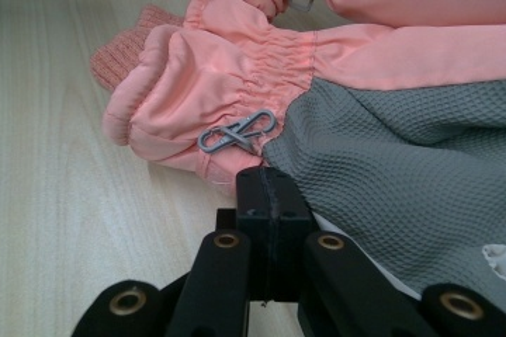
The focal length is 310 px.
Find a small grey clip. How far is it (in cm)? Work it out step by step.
Position in the image: (231, 132)
Opposite edges: (205, 151), (274, 125)
Span in pixels = √((274 − 205)² + (151 − 125)²) = 74 px
Physical span ≈ 2.6 cm
Distance = focal length × physical span ÷ span in pixels = 310 × 2.6 ÷ 74 = 10.9 cm
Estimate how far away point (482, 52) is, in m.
0.085
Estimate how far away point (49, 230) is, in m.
0.133
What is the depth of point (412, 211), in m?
0.084
